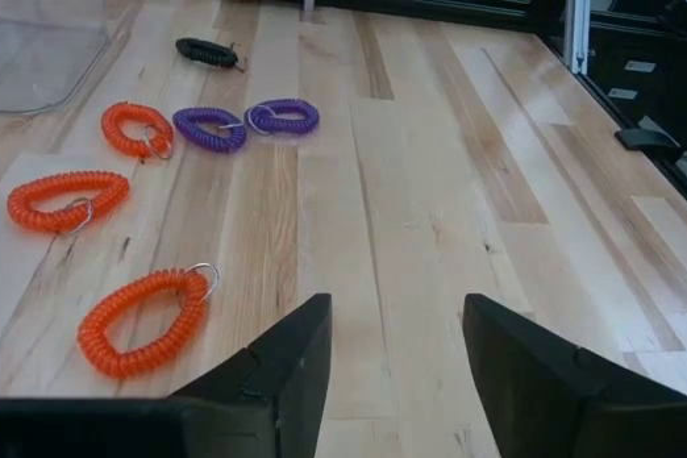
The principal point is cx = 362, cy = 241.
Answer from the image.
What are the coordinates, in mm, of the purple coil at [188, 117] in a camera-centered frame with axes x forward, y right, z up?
(319, -130, 92)

